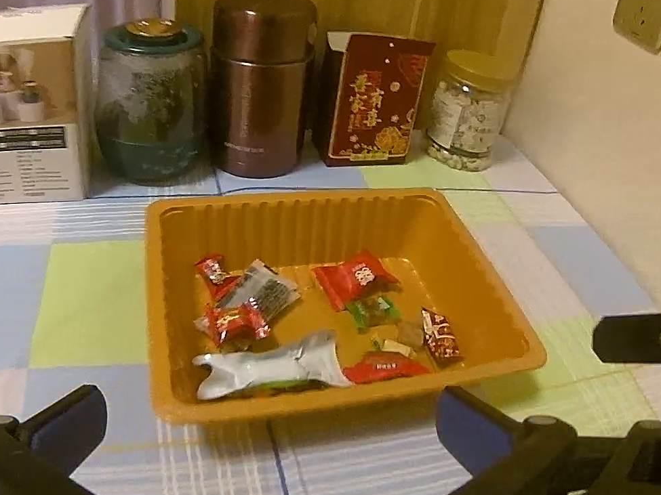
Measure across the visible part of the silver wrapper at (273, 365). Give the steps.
Actual span ≈ 9.5 cm
Edges: (210, 371), (337, 359)
Span in pixels = √((337 − 210)² + (371 − 359)²) = 128 px
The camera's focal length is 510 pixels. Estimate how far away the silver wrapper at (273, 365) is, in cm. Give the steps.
Distance from the camera = focal length × actual span / span in pixels = 510 × 9.5 / 128 = 37.9 cm
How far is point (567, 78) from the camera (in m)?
0.570
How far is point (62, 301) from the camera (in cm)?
40.1
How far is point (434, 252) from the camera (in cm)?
44.6
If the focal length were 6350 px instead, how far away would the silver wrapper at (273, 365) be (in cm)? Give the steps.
Distance from the camera = focal length × actual span / span in pixels = 6350 × 9.5 / 128 = 471.3 cm
